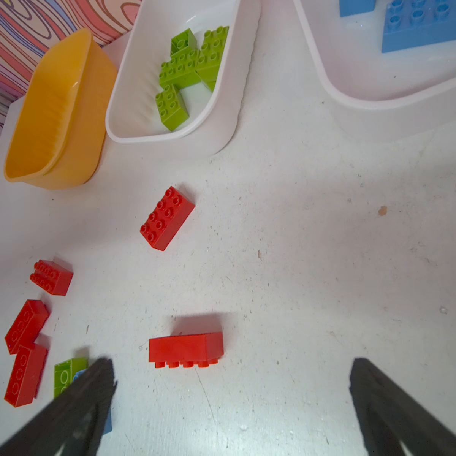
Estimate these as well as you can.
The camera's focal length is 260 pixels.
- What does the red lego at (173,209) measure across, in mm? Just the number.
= 35
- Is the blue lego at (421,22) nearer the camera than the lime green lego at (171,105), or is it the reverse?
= blue lego
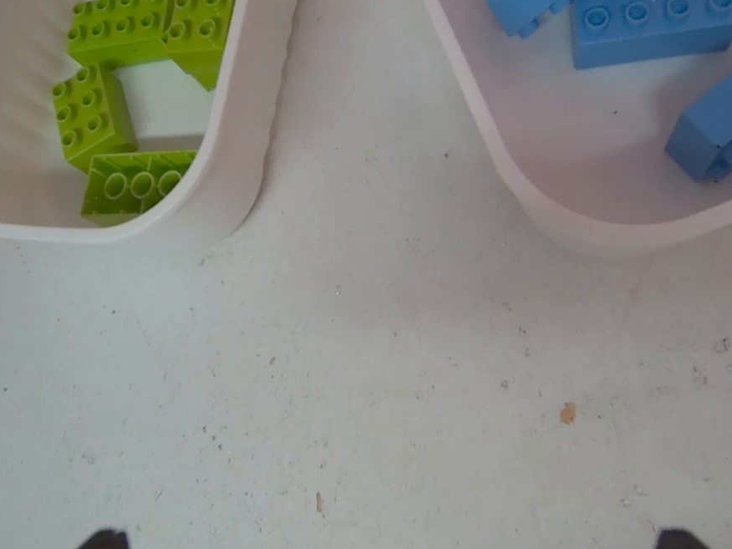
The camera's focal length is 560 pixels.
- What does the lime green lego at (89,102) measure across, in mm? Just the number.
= 36
